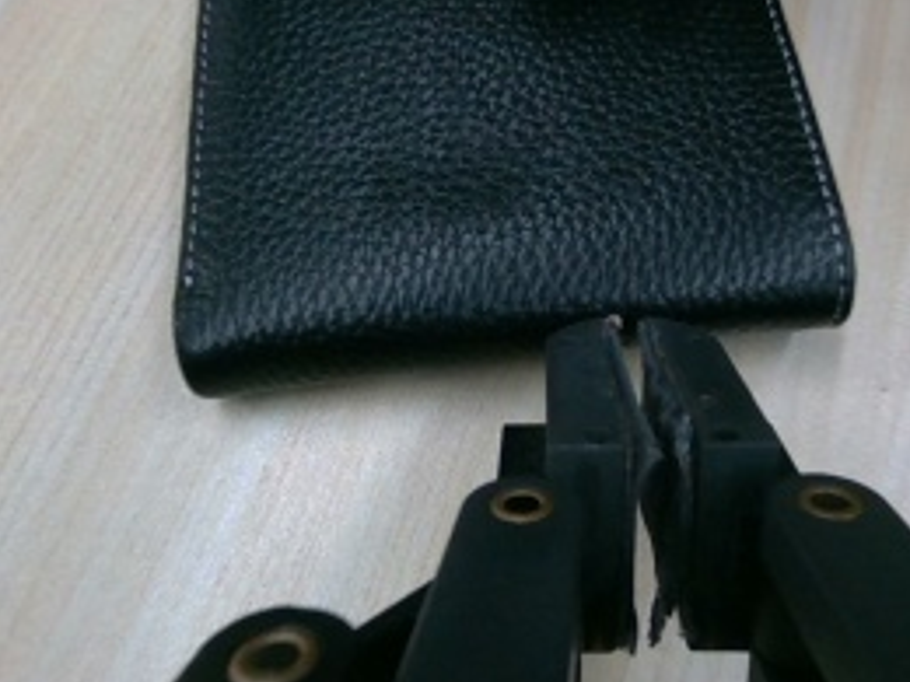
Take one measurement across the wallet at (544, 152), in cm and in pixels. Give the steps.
Real size: about 9.5 cm
Endpoints: (190, 152), (824, 152)
Apparent size = 824 - 190 = 634 px
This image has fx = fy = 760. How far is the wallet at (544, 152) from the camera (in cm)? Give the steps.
Depth = focal length * real size / apparent size = 760 * 9.5 / 634 = 11.4 cm
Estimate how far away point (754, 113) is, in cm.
11.9
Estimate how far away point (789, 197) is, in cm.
11.0
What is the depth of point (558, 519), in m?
0.064
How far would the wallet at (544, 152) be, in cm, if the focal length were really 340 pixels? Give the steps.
Depth = focal length * real size / apparent size = 340 * 9.5 / 634 = 5.1 cm
